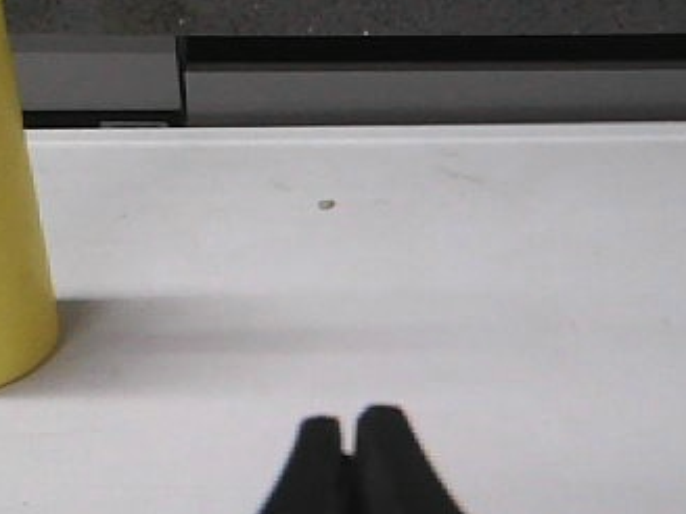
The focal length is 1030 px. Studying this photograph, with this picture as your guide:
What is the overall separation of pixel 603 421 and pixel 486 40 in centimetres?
28.2

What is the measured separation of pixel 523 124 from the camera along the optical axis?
1.952 feet

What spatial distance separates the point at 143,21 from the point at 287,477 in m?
0.49

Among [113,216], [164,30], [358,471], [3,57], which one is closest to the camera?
[358,471]

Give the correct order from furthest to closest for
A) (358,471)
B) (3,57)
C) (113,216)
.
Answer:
(113,216) > (3,57) > (358,471)

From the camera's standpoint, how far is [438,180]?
0.53 meters

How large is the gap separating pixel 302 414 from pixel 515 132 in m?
0.26

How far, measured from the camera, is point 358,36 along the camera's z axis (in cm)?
55.2

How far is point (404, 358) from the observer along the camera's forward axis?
40.7cm

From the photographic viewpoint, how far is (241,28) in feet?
1.80

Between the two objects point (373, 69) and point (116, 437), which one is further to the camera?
point (373, 69)

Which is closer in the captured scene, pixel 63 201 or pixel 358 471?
pixel 358 471

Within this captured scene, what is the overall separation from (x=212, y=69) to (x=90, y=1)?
0.08 metres

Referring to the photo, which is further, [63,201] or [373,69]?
[373,69]

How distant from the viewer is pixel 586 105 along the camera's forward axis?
590 millimetres

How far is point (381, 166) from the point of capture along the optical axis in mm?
543

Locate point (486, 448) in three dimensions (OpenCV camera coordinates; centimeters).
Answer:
(5.0, 6.7, 36.3)

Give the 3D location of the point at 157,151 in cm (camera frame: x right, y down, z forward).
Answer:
(-10.1, -5.8, 56.0)

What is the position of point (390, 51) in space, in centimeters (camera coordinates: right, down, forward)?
(2.7, -11.9, 59.1)

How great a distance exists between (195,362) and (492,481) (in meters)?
0.13

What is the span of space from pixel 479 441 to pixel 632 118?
0.30 meters

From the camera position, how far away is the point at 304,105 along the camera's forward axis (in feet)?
1.94

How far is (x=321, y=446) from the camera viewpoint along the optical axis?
0.10m
